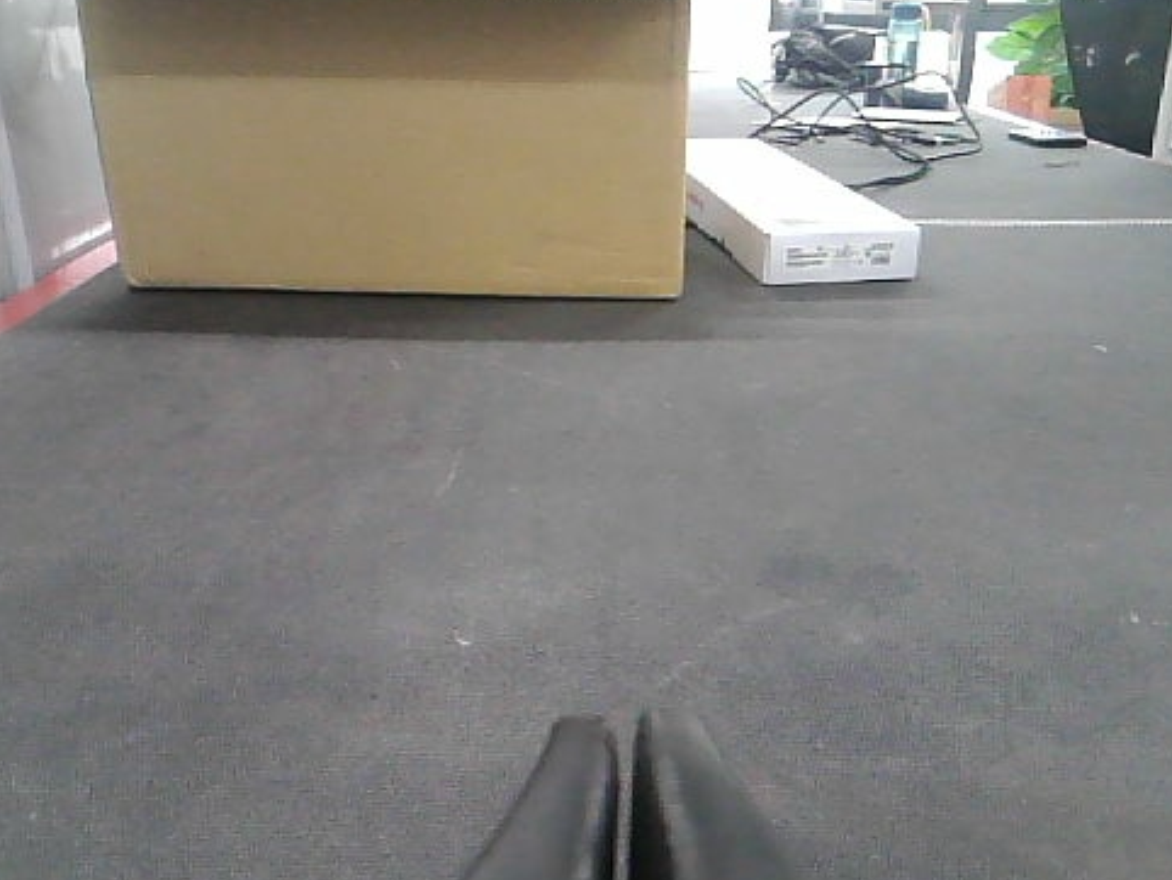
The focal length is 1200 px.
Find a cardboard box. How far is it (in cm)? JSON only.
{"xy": [322, 127], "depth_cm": 91.9}
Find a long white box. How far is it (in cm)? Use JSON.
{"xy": [791, 224], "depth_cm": 104.7}
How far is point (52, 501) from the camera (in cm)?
60.3
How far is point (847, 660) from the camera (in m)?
0.47
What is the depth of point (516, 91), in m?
0.91
